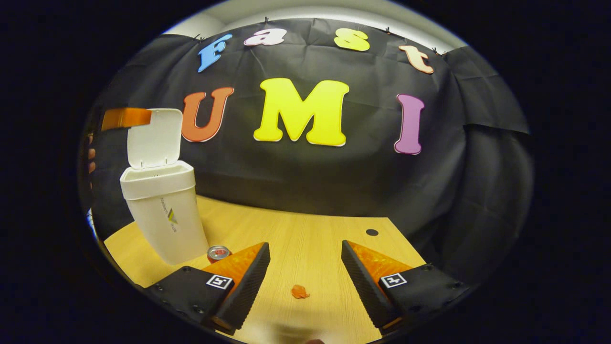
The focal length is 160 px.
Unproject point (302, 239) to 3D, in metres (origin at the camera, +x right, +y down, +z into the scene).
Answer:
(-0.016, 0.250, 0.496)

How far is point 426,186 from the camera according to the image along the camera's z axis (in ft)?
1.869

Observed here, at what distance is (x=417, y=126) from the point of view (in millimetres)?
499

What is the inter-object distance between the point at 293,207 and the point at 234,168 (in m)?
0.325

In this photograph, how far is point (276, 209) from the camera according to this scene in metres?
0.667

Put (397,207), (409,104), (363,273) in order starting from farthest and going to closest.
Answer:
(397,207), (409,104), (363,273)

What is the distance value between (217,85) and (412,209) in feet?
3.866

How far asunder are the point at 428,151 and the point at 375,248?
52.8 centimetres

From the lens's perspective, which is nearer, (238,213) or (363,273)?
(363,273)

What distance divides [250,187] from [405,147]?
2.293 feet

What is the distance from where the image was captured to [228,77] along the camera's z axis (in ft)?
1.642

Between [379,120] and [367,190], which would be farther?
[367,190]

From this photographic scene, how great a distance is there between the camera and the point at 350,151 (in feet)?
1.829

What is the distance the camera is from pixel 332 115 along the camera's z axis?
52.8cm

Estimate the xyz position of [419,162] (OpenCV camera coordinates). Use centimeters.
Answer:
(50.3, -7.1, 54.4)

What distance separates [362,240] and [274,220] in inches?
14.25

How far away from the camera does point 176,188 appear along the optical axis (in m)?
0.245

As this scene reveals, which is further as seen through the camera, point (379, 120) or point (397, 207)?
point (397, 207)

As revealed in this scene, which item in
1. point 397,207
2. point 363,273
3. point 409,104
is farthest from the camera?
point 397,207

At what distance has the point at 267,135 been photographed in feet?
1.865

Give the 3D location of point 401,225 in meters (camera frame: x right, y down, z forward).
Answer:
(0.490, 0.287, 0.645)

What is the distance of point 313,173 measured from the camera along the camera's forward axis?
1.957 ft

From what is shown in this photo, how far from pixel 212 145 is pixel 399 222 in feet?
3.301
